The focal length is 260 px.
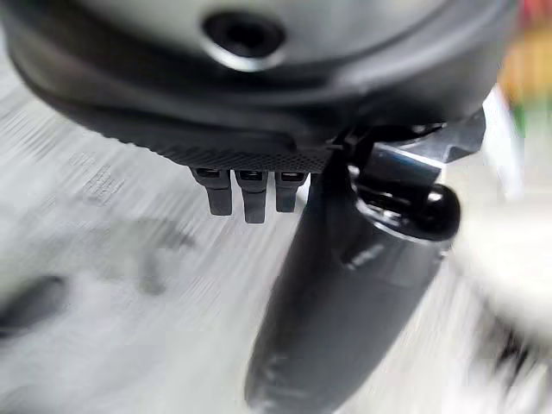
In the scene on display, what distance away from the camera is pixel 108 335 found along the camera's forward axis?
519mm

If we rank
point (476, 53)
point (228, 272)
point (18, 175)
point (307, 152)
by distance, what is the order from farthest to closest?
point (228, 272) → point (18, 175) → point (307, 152) → point (476, 53)

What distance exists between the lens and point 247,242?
684 mm

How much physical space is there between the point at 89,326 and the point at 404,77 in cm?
65.2

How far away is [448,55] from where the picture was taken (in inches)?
1.75

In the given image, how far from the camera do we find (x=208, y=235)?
62.9 cm

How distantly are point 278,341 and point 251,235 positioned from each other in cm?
61.1

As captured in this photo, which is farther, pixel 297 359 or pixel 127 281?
pixel 127 281

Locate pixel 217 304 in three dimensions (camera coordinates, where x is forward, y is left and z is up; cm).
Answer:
(63.3, 16.8, -21.1)

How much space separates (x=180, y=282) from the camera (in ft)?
1.939

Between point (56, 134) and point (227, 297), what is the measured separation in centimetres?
47.6

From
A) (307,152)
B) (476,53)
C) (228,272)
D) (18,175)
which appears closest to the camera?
(476,53)

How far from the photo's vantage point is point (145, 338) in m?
0.552

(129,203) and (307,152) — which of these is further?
(129,203)

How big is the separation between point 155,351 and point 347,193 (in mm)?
648

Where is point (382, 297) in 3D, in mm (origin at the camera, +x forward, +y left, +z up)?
(65, -23, -20)

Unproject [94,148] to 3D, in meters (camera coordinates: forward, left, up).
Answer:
(0.512, 0.376, 0.134)

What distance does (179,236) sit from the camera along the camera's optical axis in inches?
23.36

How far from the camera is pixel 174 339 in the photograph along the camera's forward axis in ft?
1.902

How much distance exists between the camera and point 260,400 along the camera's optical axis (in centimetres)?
9.7

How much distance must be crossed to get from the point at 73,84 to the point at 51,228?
0.578m

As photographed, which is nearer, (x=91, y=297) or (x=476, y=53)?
(x=476, y=53)
